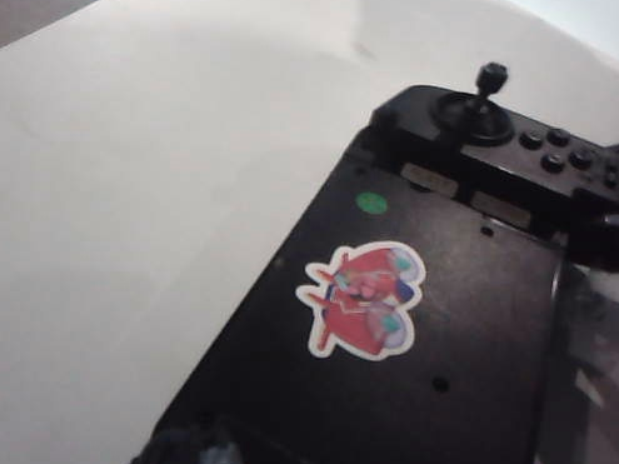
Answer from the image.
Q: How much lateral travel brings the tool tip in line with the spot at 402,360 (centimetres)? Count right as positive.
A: 4.6
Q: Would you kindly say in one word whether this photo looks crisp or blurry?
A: Blurry
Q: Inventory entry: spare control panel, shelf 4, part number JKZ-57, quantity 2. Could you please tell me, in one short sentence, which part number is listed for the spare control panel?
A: The part number is JKZ-57.
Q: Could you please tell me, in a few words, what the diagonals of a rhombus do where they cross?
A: Bisect at right angles
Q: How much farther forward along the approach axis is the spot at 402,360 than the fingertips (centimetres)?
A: 4.8
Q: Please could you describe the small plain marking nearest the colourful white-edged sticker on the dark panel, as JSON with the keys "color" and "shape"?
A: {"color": "green", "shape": "round"}
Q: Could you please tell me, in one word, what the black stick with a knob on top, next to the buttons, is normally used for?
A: Controlling
